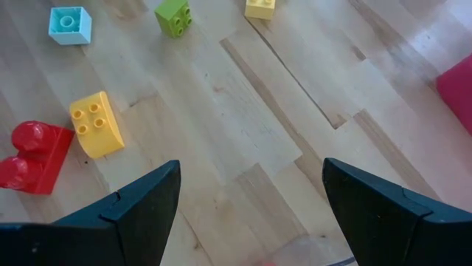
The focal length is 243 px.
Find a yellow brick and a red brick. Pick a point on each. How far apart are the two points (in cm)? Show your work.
Yellow brick: pixel (96, 124), depth ≈ 22.5 cm
Red brick: pixel (33, 157), depth ≈ 21.1 cm
Difference in the image plane ≈ 5.6 cm
Depth difference = 22.5 - 21.1 = 1.4 cm
Total distance = √(difference in the image plane² + depth difference²) = √(5.6² + 1.4²) = 5.8 cm
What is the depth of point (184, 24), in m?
0.268
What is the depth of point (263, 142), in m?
0.249
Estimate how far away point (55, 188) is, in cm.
23.0
